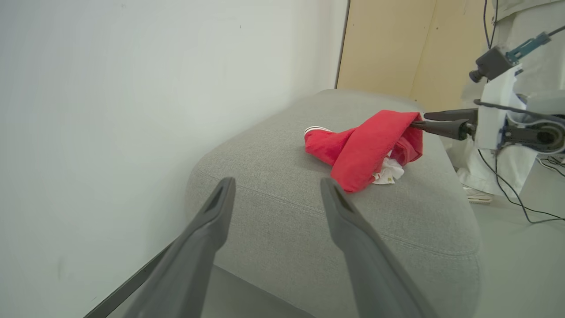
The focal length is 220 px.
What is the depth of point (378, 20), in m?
1.337
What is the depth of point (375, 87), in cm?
147.5
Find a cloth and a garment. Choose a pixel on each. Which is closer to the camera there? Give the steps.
Cloth: at (354, 150), depth ≈ 33.4 cm
Garment: at (513, 156), depth ≈ 70.2 cm
Comparison: 33.4 < 70.2
Closer to the camera: cloth
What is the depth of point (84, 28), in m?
0.298
